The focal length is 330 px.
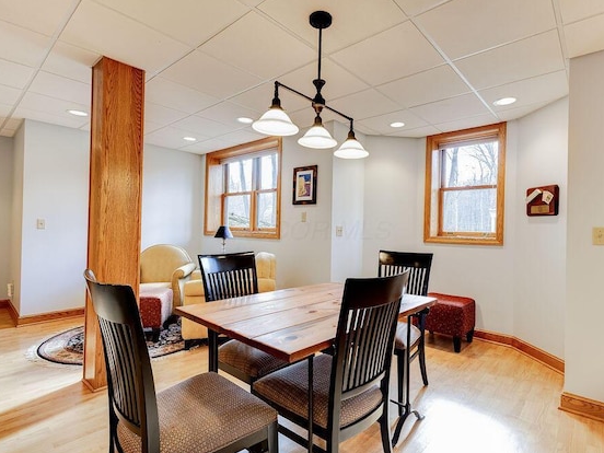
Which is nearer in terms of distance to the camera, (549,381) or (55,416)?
(55,416)

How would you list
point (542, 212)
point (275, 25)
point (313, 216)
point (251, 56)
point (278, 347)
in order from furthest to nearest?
point (313, 216) > point (542, 212) > point (251, 56) > point (275, 25) > point (278, 347)

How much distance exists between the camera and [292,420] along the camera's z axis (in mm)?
1385

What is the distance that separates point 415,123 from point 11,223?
5505 millimetres

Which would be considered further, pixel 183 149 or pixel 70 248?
pixel 183 149

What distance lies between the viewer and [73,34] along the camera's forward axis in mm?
2145

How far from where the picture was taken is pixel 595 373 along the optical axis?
2.03 meters

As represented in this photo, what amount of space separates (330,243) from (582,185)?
226cm

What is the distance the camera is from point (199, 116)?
12.0 feet

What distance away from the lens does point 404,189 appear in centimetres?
406

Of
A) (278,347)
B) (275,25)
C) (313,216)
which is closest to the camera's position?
(278,347)

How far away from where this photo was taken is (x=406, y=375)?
2.12 m

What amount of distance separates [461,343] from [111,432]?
314 centimetres

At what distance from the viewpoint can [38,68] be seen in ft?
8.65

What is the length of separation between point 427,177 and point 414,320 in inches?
67.7

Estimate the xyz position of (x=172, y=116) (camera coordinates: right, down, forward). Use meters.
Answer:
(-1.42, -1.21, 3.71)

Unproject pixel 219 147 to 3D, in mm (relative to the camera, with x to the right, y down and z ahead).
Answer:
(-1235, -1198, 5059)

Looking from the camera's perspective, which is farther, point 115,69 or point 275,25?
point 115,69

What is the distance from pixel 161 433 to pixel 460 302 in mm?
3085

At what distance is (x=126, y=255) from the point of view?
251 centimetres

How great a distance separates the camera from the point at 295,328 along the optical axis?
1474mm

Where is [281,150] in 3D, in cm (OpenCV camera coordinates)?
(-25, -99, 433)

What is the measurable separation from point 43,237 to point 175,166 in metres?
1.98
